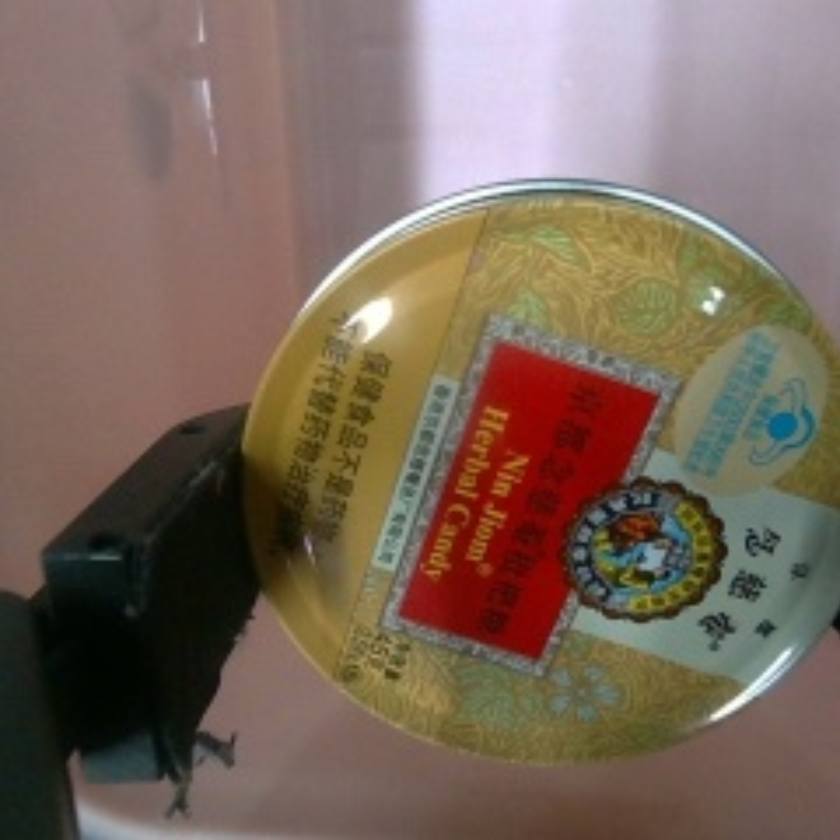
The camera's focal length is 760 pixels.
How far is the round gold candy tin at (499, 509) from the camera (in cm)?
8.2
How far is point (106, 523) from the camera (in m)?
0.068
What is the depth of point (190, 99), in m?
0.197
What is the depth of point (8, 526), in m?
0.246
